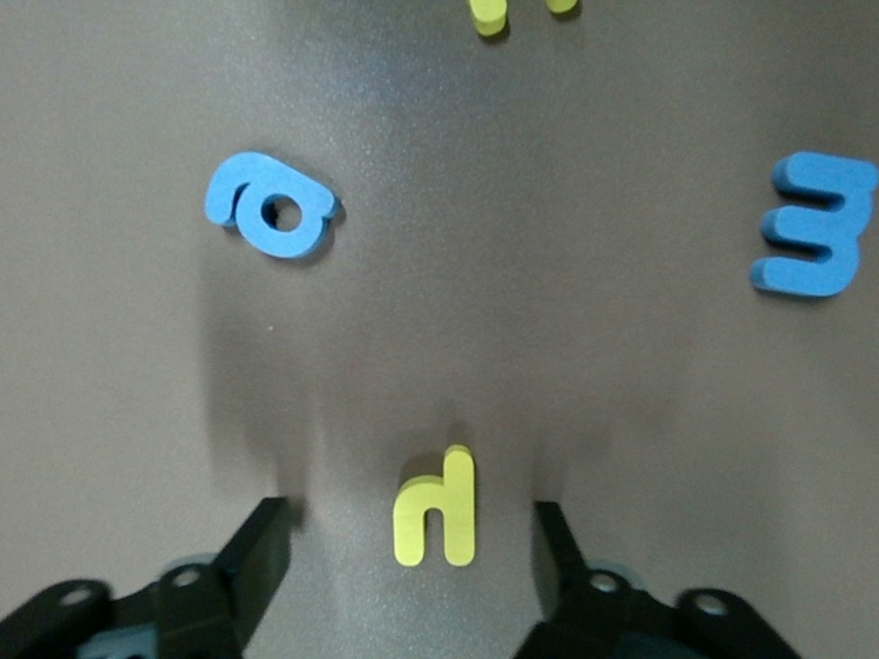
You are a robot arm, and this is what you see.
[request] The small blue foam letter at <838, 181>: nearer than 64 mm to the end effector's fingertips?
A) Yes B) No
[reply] B
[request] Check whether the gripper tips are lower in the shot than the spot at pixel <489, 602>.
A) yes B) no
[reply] B
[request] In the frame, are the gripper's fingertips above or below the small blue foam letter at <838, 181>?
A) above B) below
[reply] B
